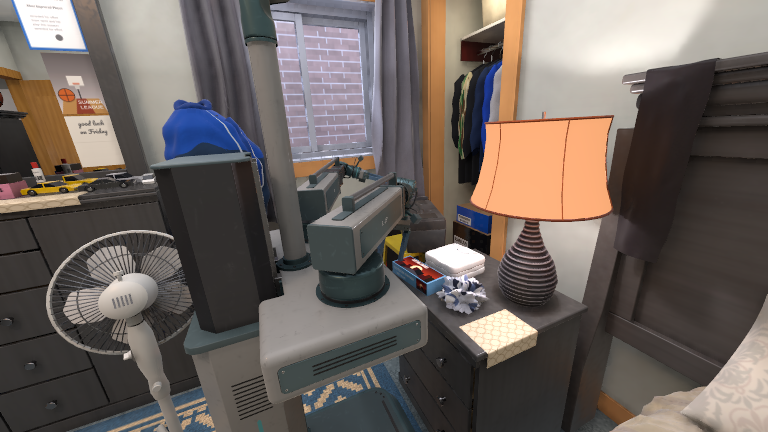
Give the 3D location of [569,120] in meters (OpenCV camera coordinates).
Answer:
(0.467, -0.240, 0.708)

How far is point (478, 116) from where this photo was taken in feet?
6.21

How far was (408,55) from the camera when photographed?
1.88 meters

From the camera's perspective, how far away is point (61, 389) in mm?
1263

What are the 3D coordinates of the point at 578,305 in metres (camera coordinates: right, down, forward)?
(0.680, 0.313, 0.984)

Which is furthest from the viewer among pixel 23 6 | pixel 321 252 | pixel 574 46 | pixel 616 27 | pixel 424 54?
pixel 424 54

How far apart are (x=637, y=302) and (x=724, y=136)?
56.1 centimetres

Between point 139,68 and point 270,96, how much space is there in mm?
1488

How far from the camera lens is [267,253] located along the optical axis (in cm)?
57.5

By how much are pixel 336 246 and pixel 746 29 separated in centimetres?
120.1

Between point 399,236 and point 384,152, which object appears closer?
point 399,236

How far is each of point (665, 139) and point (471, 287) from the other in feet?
2.25

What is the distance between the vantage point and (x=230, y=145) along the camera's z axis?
134.7 cm

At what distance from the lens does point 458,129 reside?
2.06 meters

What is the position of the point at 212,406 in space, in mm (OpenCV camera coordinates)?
(-355, 394, 582)

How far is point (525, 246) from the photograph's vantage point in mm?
958

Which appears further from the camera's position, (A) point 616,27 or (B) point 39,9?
(B) point 39,9

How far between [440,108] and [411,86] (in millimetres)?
276

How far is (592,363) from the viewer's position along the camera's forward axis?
43.26 inches

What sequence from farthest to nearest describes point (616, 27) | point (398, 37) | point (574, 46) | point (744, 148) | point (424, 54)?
point (424, 54) > point (398, 37) > point (574, 46) > point (616, 27) > point (744, 148)

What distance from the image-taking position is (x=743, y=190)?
2.351 feet

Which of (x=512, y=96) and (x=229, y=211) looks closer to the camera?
(x=229, y=211)

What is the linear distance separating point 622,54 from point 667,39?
4.76 inches
